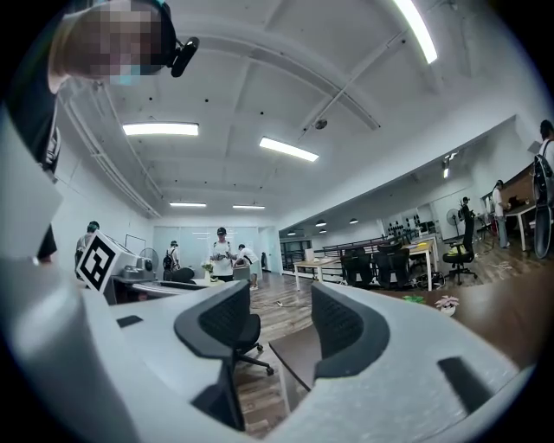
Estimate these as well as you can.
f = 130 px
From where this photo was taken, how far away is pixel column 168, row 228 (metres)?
About 4.312 metres.
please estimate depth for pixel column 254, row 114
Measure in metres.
About 2.261 metres.
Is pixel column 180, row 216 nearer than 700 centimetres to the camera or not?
Yes.
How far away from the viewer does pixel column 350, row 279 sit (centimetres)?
About 211.8 centimetres.
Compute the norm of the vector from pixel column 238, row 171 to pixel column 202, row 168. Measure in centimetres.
About 117.7 centimetres.
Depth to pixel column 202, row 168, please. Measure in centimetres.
About 364.1 centimetres.
